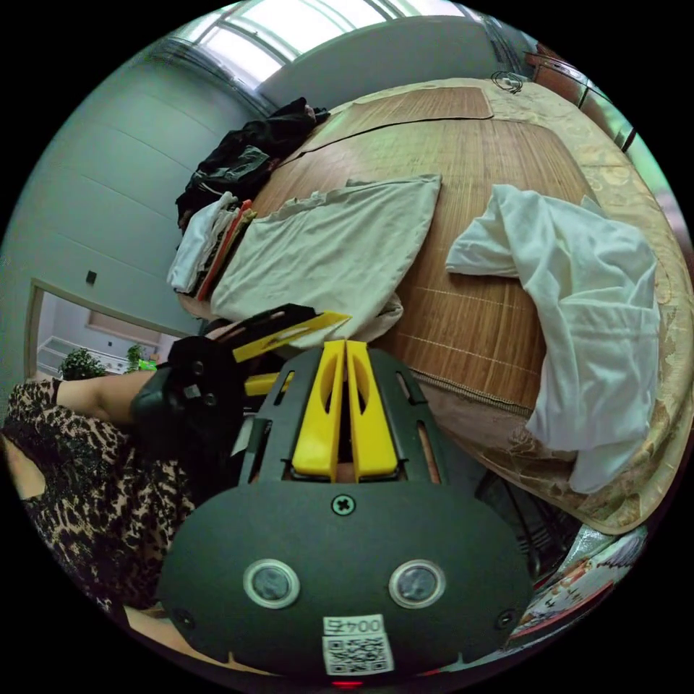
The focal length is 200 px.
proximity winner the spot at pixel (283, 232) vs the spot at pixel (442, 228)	The spot at pixel (442, 228)
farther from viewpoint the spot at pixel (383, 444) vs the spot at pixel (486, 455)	The spot at pixel (486, 455)
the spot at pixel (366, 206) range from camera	35.0 centimetres
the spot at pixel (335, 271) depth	34.4 centimetres
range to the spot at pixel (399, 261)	27.3 centimetres
